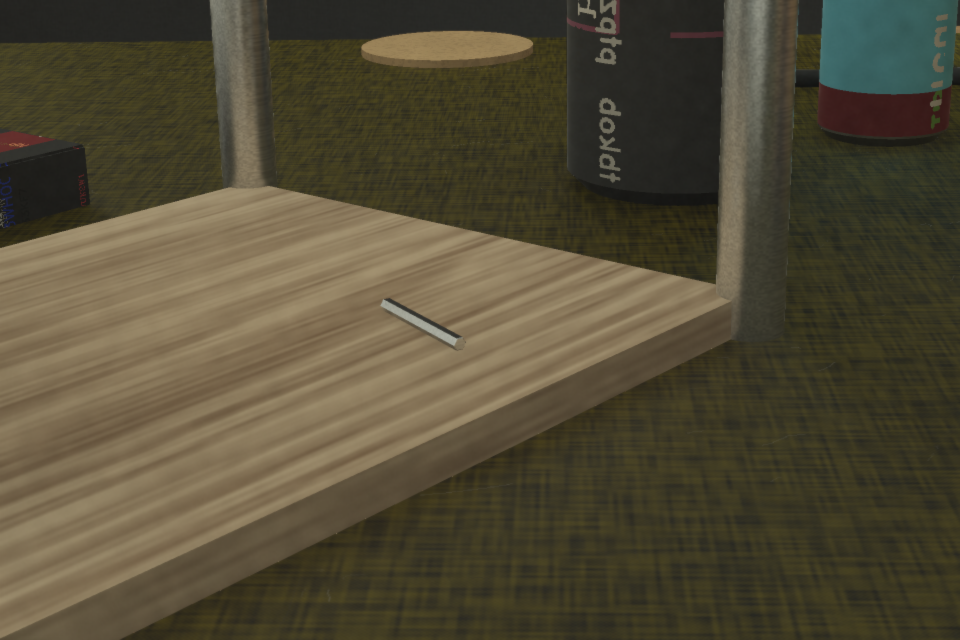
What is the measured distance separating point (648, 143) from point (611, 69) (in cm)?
2.9

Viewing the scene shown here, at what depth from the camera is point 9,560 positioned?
0.313 m

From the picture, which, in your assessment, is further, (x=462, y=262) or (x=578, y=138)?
(x=578, y=138)

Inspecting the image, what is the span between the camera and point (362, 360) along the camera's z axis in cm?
41.2

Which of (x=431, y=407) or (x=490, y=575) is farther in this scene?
(x=431, y=407)

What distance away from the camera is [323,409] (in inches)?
15.04

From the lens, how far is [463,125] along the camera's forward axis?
71.9cm

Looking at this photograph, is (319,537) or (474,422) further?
(474,422)

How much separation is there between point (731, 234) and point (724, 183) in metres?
0.014

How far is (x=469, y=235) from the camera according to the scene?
0.516 m

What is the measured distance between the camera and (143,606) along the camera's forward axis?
0.309 metres

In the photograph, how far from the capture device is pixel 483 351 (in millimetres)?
417

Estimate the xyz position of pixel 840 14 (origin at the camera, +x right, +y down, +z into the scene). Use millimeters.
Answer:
(143, -122, 658)

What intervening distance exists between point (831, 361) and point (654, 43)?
16.9 cm

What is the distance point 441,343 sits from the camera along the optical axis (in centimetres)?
42.3

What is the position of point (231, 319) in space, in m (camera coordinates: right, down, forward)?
(-0.067, 0.000, 0.444)

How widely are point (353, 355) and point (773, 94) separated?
0.421ft
